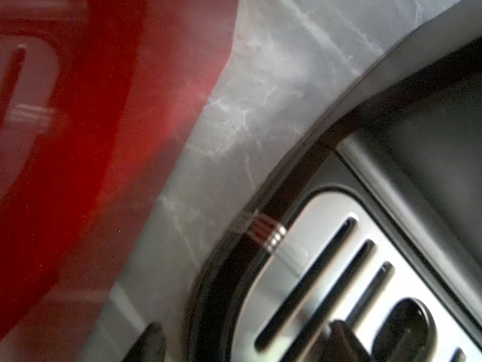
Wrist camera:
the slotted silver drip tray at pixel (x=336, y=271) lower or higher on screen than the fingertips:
higher
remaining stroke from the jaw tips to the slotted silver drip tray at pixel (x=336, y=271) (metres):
0.019
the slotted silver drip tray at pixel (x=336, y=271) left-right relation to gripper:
right
